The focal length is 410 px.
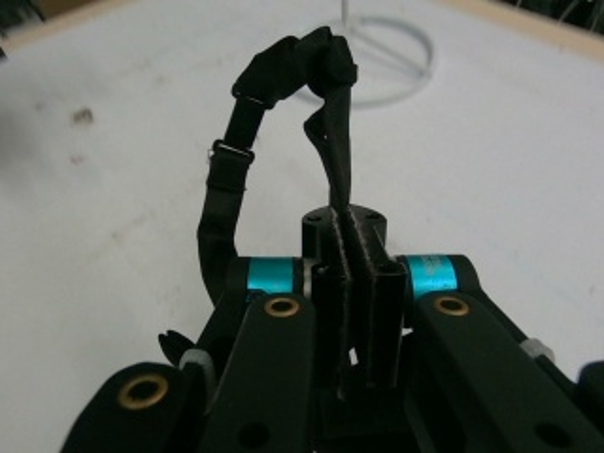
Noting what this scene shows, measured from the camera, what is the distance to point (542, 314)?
202mm

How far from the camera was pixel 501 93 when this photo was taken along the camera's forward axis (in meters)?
0.309

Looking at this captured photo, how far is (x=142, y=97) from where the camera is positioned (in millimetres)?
354

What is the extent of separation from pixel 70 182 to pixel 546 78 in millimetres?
365

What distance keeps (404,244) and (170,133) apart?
0.653 feet

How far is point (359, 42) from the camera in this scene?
374 millimetres

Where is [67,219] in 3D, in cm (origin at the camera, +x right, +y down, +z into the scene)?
(-15.7, -0.4, 27.1)

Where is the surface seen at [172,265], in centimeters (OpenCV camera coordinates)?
(-7.6, 2.3, 24.0)

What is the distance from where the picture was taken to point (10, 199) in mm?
289

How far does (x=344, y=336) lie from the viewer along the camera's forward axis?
0.085 m

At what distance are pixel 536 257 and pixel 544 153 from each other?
0.279ft

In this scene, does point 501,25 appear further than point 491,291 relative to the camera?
Yes

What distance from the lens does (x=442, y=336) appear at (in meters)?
0.063

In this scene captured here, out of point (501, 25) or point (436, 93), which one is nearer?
point (436, 93)

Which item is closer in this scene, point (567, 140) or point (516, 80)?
point (567, 140)

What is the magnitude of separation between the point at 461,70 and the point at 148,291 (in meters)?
0.289

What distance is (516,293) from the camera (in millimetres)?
210
